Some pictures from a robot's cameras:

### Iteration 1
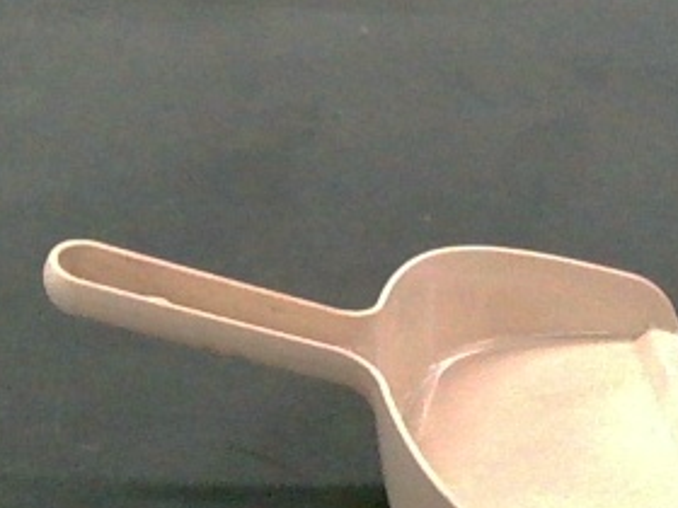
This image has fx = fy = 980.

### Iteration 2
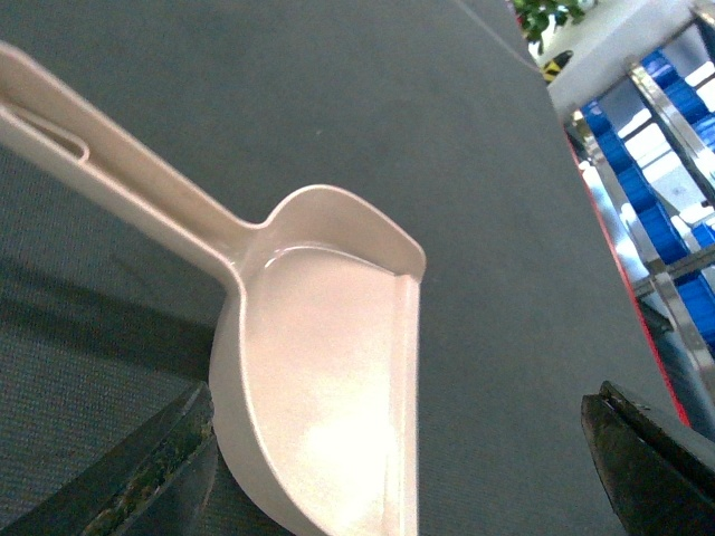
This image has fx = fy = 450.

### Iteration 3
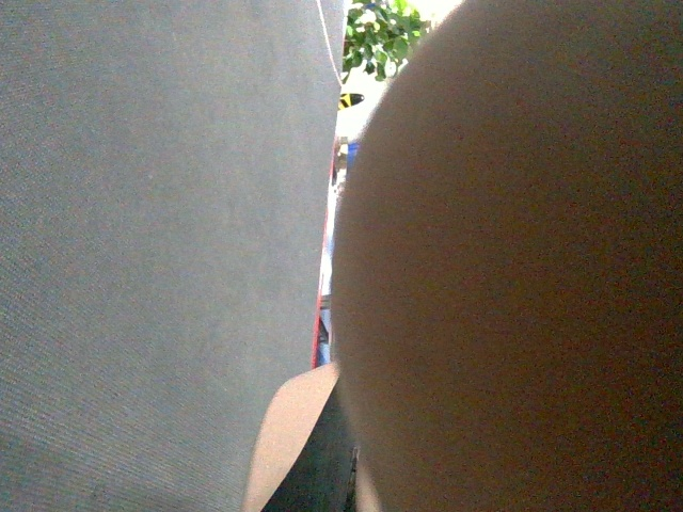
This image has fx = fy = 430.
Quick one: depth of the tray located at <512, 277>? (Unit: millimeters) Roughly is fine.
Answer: 46 mm.
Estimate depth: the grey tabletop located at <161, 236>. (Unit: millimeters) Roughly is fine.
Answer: 295 mm.
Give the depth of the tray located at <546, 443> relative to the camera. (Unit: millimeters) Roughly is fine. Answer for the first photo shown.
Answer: 406 mm.
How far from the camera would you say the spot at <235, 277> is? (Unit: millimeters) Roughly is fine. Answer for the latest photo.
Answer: 399 mm.
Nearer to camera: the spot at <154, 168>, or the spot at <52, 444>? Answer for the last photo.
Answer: The spot at <52, 444>.
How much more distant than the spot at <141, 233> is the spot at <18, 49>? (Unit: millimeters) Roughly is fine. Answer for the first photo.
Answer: 263 mm.
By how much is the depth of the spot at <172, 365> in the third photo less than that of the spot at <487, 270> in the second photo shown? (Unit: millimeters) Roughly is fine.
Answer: 223 mm.
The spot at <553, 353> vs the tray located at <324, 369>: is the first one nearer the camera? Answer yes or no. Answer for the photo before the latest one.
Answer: No.
